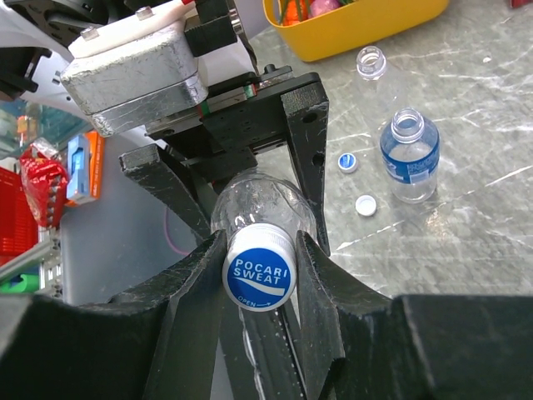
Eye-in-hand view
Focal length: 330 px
Query: If the gripper always grabs whichever remaining object is closest to the camera, would it grab the blue-labelled bottle at (410, 142) later than the white cap at (346, 160)?
Result: no
Query: In a camera frame with z pointing forward, is the z-offset from the blue-labelled bottle at (410, 142) to the white cap at (346, 160) positive or negative?
Result: positive
